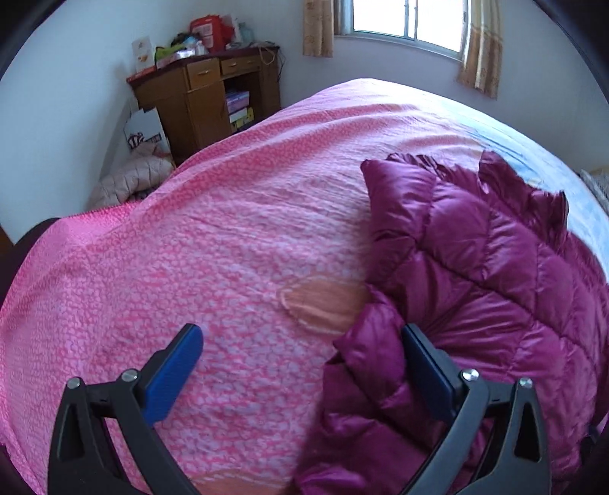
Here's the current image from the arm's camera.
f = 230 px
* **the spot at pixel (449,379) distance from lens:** 2.4 inches.
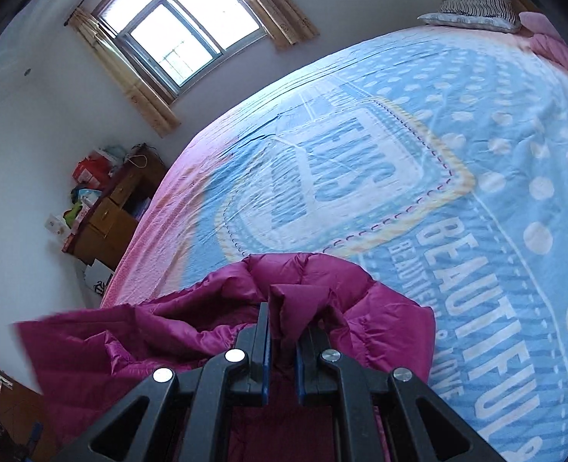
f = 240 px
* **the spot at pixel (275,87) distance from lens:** 33.4 inches.
